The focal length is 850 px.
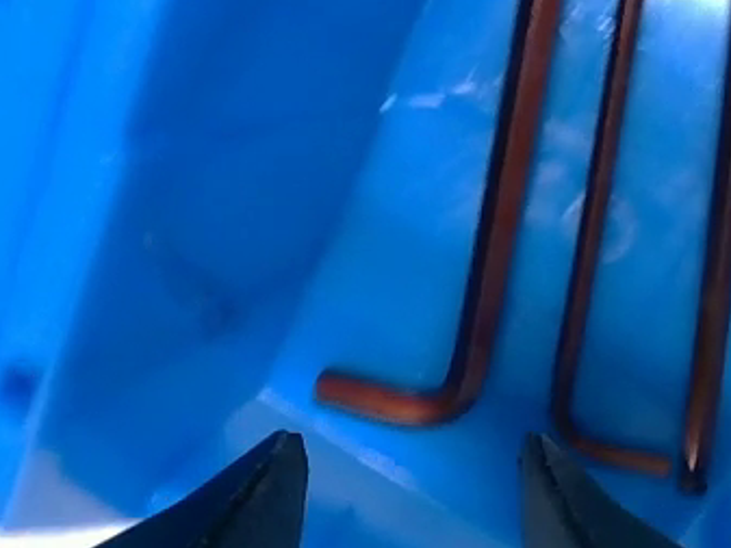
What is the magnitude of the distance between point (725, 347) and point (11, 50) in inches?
6.60

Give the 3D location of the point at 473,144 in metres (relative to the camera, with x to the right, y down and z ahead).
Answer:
(0.028, -0.032, 0.216)

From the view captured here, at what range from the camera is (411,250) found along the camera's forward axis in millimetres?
229

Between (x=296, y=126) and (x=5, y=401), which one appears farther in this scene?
(x=296, y=126)

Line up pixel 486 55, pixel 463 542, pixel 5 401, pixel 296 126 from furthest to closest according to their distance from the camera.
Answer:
pixel 463 542
pixel 486 55
pixel 296 126
pixel 5 401

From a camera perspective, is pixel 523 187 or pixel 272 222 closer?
pixel 272 222

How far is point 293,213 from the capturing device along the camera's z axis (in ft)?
0.664

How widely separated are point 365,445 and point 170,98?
0.141 metres

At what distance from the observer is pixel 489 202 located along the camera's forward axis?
8.54 inches

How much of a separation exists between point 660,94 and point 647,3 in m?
0.021

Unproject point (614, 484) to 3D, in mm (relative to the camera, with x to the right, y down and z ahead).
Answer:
(69, 58, 225)

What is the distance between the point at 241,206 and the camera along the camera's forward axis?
174 millimetres

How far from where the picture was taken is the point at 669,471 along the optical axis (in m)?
0.218

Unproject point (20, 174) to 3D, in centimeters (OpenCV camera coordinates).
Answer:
(-5.1, -1.4, 13.3)

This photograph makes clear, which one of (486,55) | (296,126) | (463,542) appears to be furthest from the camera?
(463,542)

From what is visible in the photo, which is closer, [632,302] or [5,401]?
[5,401]

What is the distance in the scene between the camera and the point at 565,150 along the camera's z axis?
210mm

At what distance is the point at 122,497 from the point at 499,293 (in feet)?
0.345

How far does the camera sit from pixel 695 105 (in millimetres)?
197

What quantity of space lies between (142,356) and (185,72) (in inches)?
2.35

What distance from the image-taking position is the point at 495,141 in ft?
0.701

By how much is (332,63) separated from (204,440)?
0.107 metres

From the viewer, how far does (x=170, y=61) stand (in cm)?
12.8
